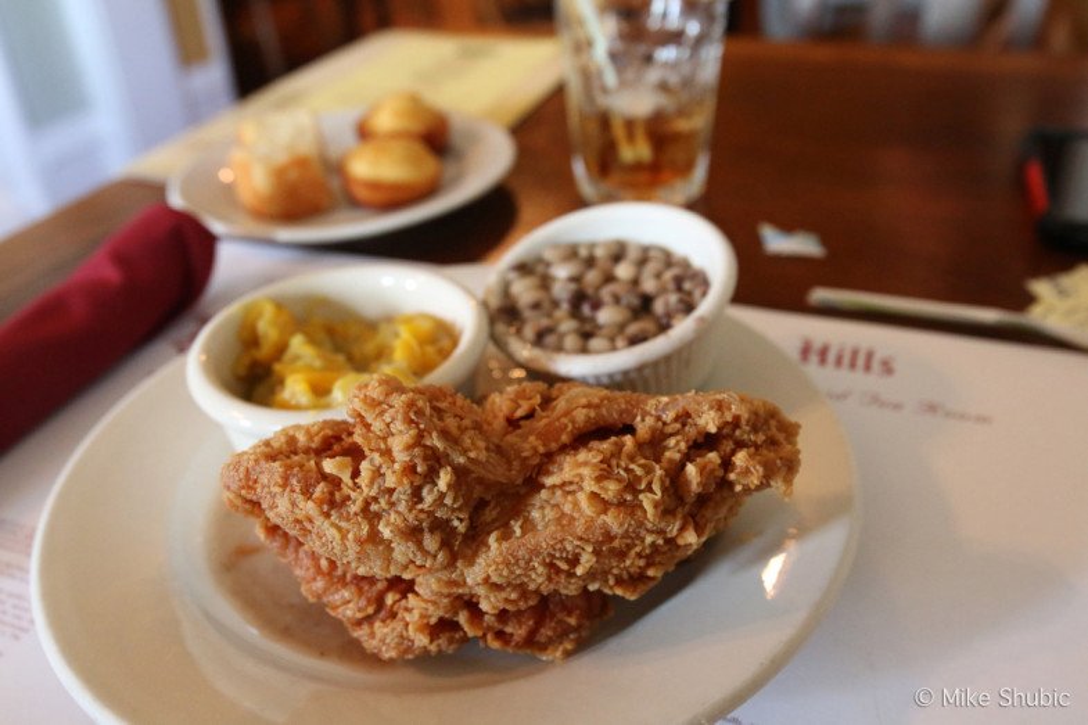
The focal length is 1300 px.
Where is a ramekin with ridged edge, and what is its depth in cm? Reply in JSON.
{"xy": [657, 351], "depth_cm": 42.6}
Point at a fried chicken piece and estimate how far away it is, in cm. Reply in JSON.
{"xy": [505, 506], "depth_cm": 36.6}
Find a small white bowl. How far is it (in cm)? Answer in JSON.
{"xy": [352, 294], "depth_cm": 48.2}
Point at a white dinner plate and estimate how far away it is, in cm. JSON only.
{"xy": [347, 221], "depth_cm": 60.7}
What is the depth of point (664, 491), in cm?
36.1
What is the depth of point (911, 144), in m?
0.642
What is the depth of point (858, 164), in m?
0.630
